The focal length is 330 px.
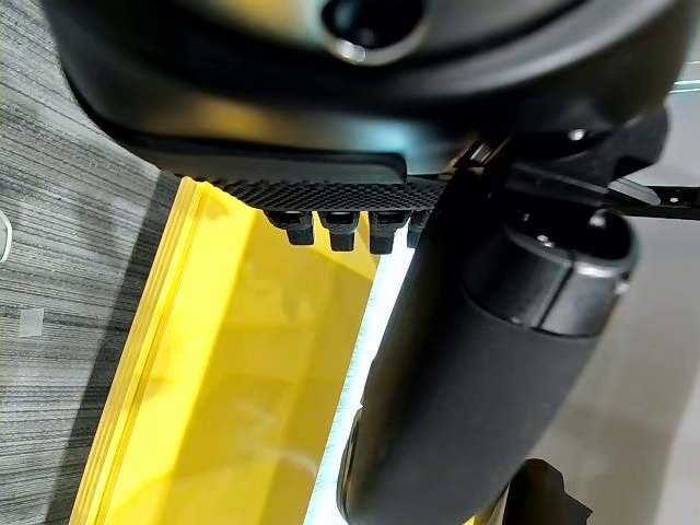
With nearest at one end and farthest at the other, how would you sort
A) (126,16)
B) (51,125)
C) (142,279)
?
(126,16), (51,125), (142,279)

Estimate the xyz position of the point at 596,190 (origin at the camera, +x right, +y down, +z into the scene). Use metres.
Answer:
(0.046, -0.017, 0.067)

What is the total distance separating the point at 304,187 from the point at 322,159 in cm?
2.3

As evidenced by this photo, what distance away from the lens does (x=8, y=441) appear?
50.5 centimetres

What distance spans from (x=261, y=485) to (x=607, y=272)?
2.595ft

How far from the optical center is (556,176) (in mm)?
65

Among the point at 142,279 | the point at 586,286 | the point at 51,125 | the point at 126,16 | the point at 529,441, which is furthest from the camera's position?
the point at 142,279

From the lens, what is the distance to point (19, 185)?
0.464 metres

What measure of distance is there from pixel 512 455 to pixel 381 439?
3.6 cm

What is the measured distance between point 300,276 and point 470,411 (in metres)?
0.566

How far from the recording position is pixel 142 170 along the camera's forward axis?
57.5cm

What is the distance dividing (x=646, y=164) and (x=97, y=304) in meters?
0.722

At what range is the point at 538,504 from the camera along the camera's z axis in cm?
10.3

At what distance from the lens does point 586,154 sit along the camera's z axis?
0.203ft

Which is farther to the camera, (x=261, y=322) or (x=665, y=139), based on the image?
(x=261, y=322)

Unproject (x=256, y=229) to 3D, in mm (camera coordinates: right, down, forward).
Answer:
(-177, -76, 535)

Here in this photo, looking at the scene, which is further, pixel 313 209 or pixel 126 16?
pixel 313 209

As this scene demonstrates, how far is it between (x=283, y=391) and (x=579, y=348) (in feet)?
2.188

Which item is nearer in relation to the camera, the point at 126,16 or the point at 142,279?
the point at 126,16

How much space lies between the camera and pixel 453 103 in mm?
53

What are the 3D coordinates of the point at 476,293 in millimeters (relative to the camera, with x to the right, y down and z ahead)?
(24, 4, 73)

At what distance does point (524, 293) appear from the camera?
0.068m

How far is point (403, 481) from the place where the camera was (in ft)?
0.314
